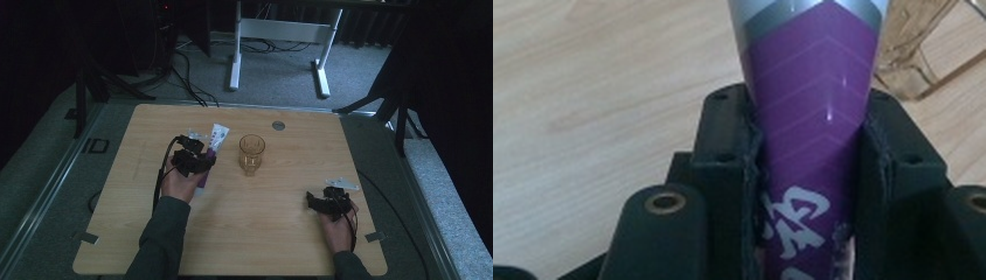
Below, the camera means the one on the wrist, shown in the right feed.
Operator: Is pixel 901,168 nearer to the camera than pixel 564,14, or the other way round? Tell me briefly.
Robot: Pixel 901,168, I think.
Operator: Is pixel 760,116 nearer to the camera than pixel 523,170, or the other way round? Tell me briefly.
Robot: Pixel 760,116, I think.
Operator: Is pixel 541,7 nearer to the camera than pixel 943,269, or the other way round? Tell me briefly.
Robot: Pixel 943,269, I think.
